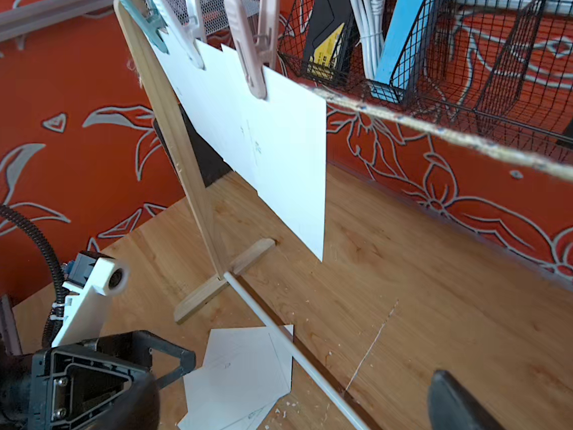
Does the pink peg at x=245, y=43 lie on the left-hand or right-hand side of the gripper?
left
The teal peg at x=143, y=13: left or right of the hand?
left
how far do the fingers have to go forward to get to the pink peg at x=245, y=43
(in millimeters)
about 144 millimeters
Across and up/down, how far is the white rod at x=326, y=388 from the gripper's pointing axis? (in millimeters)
40 millimeters to the right and 342 millimeters down
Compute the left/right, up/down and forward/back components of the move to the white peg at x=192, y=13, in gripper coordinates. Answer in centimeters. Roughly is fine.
8 centimeters to the left, 9 centimeters up and 22 centimeters forward
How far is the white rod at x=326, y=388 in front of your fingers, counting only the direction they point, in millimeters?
about 245 millimeters
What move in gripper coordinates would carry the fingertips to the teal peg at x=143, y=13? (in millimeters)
135 millimeters to the left, 89 millimeters up and 267 millimeters forward
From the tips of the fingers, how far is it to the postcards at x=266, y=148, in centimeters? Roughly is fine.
about 18 centimeters
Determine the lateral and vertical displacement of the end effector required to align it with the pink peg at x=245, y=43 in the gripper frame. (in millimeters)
30 millimeters to the left and 75 millimeters up
